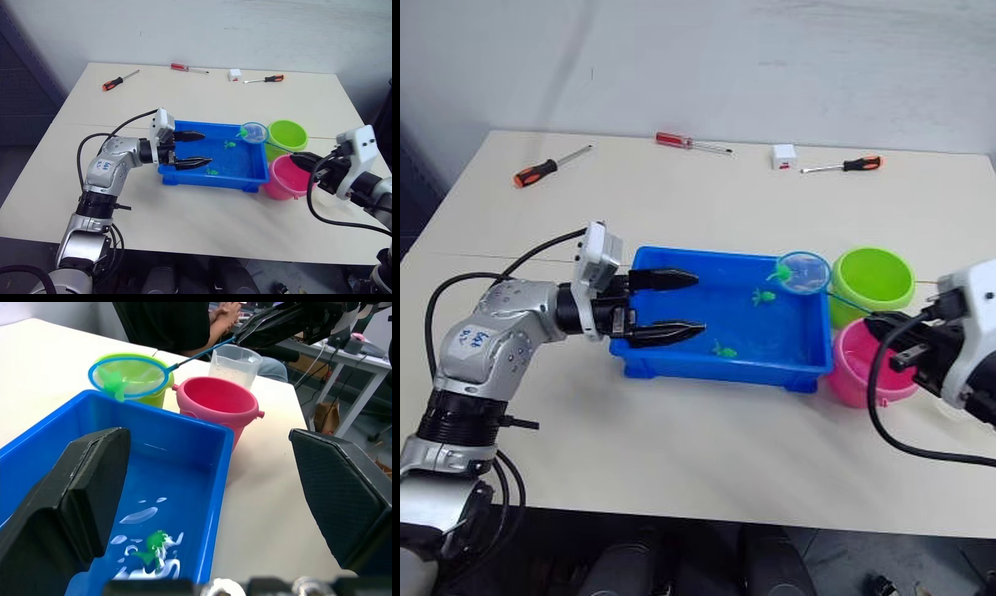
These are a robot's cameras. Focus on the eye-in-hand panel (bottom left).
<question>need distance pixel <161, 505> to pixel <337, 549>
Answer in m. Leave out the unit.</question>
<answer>0.183</answer>
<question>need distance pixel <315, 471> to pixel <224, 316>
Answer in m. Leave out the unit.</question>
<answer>0.992</answer>
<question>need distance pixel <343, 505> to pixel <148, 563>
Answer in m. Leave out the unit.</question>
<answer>0.158</answer>
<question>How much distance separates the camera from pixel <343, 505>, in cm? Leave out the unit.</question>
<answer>6.4</answer>
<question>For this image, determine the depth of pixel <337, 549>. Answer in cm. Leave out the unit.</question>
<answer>6.9</answer>
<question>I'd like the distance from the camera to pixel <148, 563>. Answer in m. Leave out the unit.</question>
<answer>0.182</answer>
